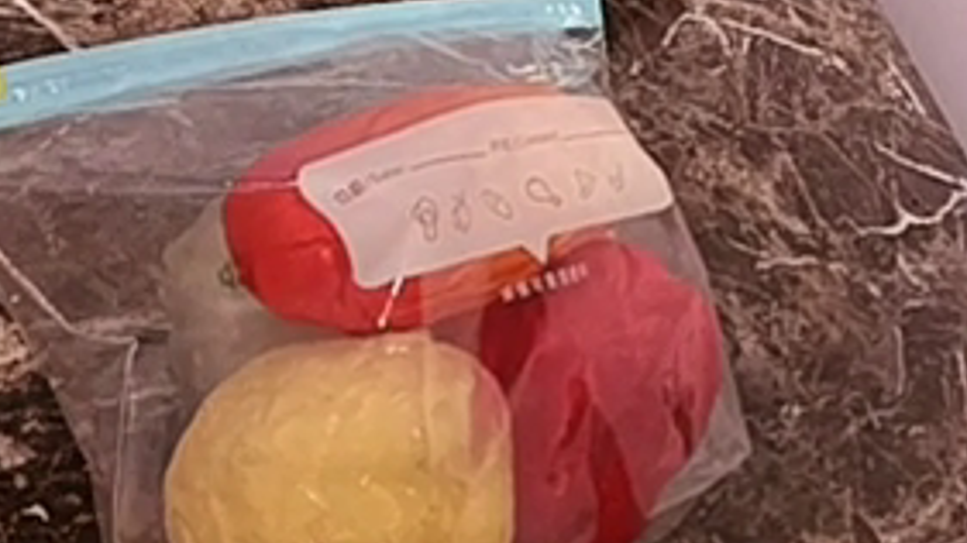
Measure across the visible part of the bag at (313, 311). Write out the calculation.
Actual span ≈ 16.5 cm
Edge pixels: (48, 380), (678, 218)
Apparent span = sqrt((678 - 48)^2 + (380 - 218)^2) = 650 px
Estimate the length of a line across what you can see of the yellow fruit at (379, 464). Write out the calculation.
Actual span ≈ 7.7 cm
Edge pixels: (169, 531), (507, 424)
Apparent span = sqrt((507 - 169)^2 + (531 - 424)^2) = 355 px
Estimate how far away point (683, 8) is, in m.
0.54
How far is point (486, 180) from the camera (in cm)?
25.7
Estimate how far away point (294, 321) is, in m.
0.24
